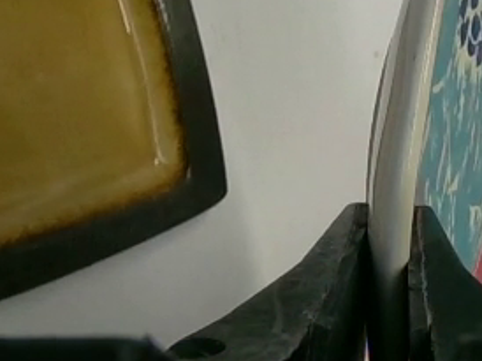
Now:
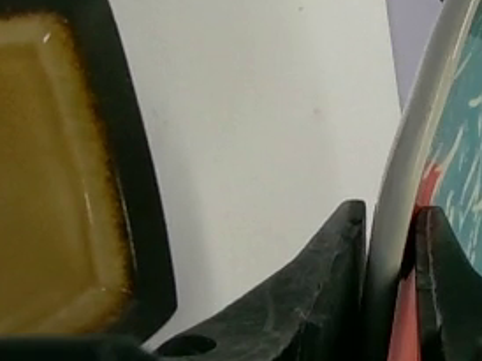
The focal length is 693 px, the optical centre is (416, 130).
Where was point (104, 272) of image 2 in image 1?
[161, 150]
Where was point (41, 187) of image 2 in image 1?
[107, 69]
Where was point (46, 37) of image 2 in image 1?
out of view
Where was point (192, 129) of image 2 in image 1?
[250, 48]
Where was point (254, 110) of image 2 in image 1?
[311, 42]
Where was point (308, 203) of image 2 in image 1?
[368, 138]
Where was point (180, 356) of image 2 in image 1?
on the gripper
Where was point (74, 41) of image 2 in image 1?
out of view
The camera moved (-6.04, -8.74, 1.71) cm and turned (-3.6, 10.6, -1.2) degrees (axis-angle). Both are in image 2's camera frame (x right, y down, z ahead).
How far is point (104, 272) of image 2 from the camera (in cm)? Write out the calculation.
Same point in image 1: (161, 150)
Lens distortion: small
Without the rotation = (161, 150) rotated by (3.6, -10.6, 1.2) degrees = (3, 99)
Shift in y = 99 − 272 = -173 px
Pixels from centre = 99 − 130 = -31 px
Depth = (focal length × move down − pixels from centre × move ahead) / shift = (693 × (-8.74) − (-31) × 1.71) / (-173) = (-6056.82 − (-53.01)) / (-173) = -6003.81 / (-173) = 34.7 cm
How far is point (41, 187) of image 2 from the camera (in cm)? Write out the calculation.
Same point in image 1: (107, 69)
Lens distortion: small
Without the rotation = (107, 69) rotated by (3.6, -10.6, 1.2) degrees = (-64, 7)
Shift in y = 7 − 187 = -180 px
Pixels from centre = 7 − 130 = -123 px
Depth = (focal length × move down − pixels from centre × move ahead) / shift = (693 × (-8.74) − (-123) × 1.71) / (-180) = (-6056.82 − (-210.33)) / (-180) = -5846.49 / (-180) = 32.5 cm
